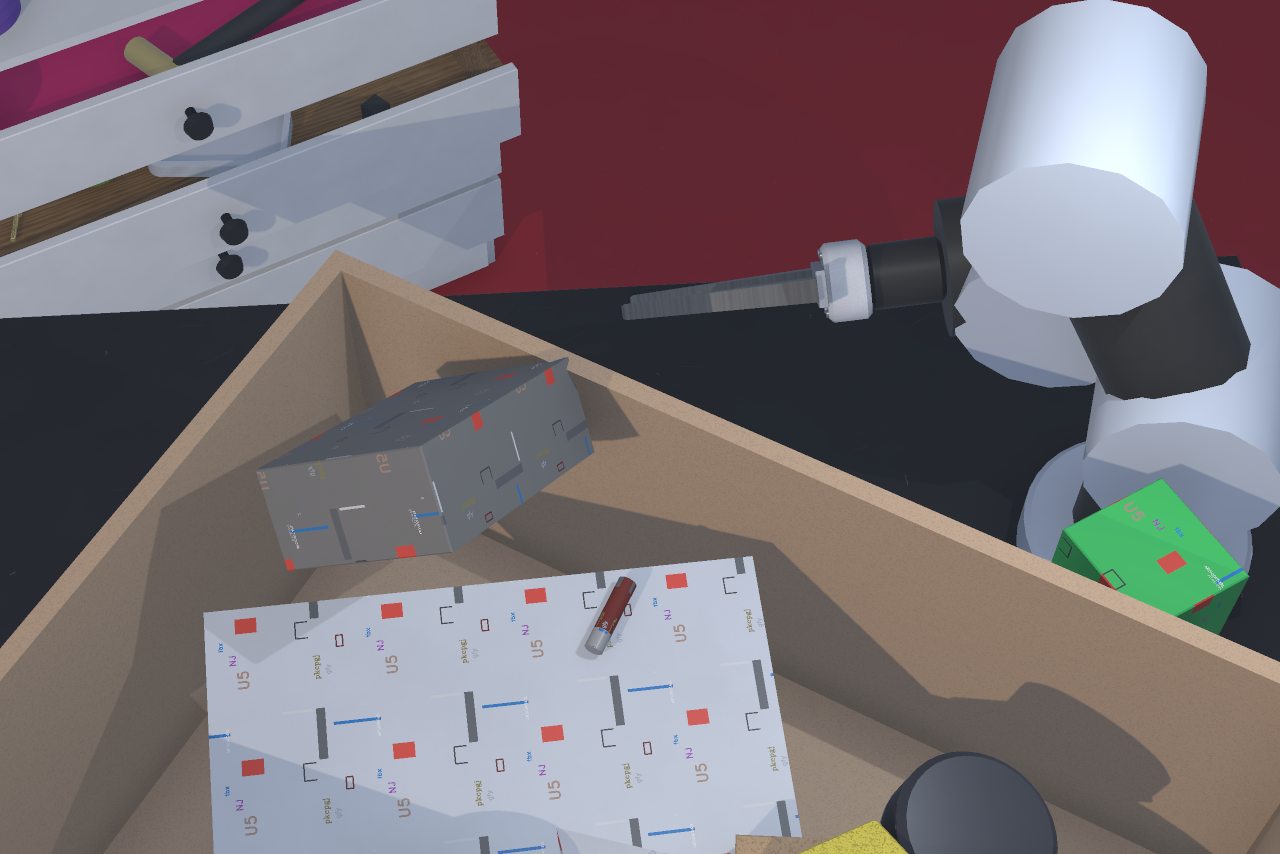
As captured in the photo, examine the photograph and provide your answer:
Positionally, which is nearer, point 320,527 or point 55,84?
point 320,527

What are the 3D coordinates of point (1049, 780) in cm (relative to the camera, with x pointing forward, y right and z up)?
(110.1, 23.8, -20.5)

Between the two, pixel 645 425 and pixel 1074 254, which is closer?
pixel 1074 254

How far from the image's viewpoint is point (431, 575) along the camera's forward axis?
1.206m

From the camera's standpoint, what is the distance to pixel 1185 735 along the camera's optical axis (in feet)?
3.274

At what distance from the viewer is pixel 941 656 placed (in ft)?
3.475

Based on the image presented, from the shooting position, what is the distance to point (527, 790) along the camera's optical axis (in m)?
0.976

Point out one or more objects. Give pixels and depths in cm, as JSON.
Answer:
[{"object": "box", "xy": [426, 466], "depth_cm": 90.8}]

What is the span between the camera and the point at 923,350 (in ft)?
4.338

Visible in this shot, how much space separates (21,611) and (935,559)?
1.903 feet

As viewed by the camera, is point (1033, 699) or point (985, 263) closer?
point (985, 263)

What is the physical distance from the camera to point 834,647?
111.0 centimetres

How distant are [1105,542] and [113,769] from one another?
22.05 inches

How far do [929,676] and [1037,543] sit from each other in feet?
0.502

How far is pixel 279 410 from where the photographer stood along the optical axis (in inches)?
42.13

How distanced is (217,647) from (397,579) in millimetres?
218

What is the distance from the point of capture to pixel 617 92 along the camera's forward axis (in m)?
2.443

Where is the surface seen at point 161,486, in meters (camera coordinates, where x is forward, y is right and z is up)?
(0.983, -0.248, -0.031)
